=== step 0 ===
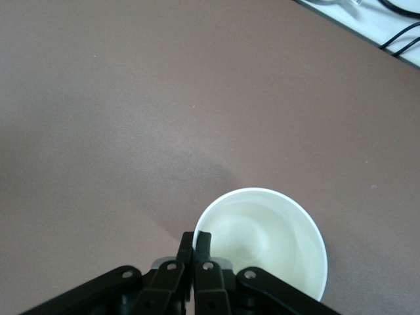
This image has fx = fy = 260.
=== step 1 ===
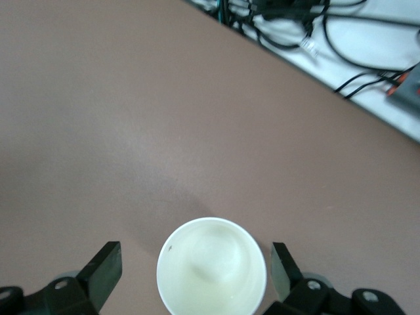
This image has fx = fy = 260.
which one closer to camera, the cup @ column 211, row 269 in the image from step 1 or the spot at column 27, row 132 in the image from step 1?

Of the cup @ column 211, row 269 in the image from step 1 and the spot at column 27, row 132 in the image from step 1, the lower depth value goes to the cup @ column 211, row 269 in the image from step 1.

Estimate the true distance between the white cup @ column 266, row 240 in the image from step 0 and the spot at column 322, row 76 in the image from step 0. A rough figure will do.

Between the white cup @ column 266, row 240 in the image from step 0 and the spot at column 322, row 76 in the image from step 0, the distance is 16 centimetres.

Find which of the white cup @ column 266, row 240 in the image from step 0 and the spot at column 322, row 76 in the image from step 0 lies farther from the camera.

Of the white cup @ column 266, row 240 in the image from step 0 and the spot at column 322, row 76 in the image from step 0, the one farther from the camera is the spot at column 322, row 76 in the image from step 0.

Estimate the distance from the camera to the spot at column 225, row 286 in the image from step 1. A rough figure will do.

The estimated depth of the spot at column 225, row 286 in the image from step 1 from the camera is 24 centimetres.

